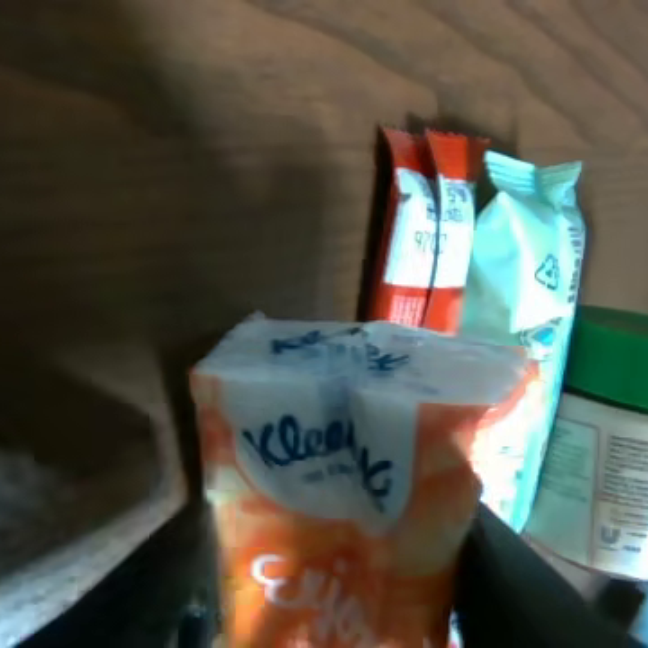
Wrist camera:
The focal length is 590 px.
If you cut out the orange Kleenex tissue pack at <355, 411> and the green-edged wipes pack at <521, 299> and pasted them in a row keeping their left-to-right order, which would be leftmost, the orange Kleenex tissue pack at <355, 411> or the green-edged wipes pack at <521, 299>? -> The orange Kleenex tissue pack
From the viewpoint of someone looking back toward the camera, is the orange Kleenex tissue pack at <355, 411> left of the green-edged wipes pack at <521, 299>? -> No
Is the claim 'the green-edged wipes pack at <521, 299> is nearer the camera than the orange Kleenex tissue pack at <355, 411>' true? -> No
